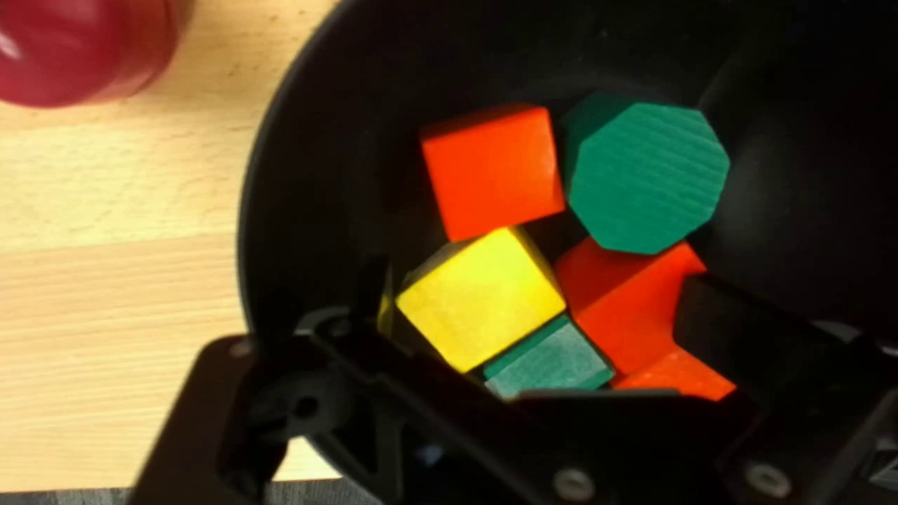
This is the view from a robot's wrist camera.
For someone behind the camera facing the same way, is the teal-green block located at (647, 162) on their right-hand side? Answer: yes
Which way, left or right in the image, would the teal-green block located at (647, 162) be shoved if the red block located at (491, 160) were pushed straight into it? Answer: right
If a waterline drawn on the image rose steadily from its bottom edge, which of the teal-green block located at (647, 162) or the yellow block located at (485, 299) would it reach first? Answer: the yellow block
